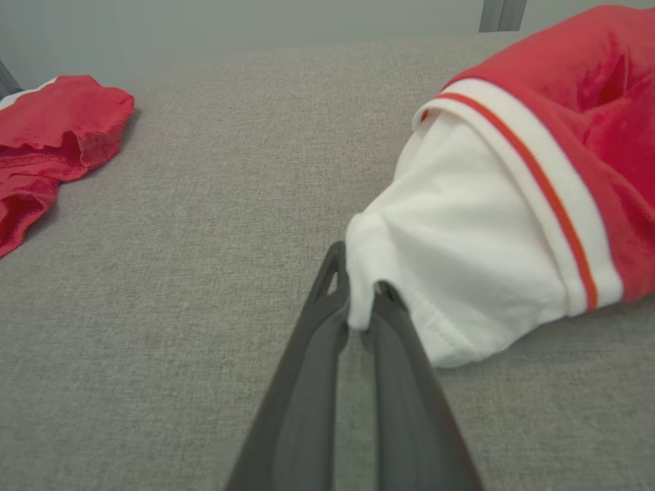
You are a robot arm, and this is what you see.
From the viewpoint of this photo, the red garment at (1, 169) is 24 cm away.
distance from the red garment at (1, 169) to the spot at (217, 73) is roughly 18 cm
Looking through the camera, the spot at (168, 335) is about 15 cm away.
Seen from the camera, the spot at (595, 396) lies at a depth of 11 cm.
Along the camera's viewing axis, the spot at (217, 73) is 31 cm out.
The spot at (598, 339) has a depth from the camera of 12 cm.
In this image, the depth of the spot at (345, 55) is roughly 30 cm.
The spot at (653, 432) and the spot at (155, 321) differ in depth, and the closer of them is the spot at (653, 432).
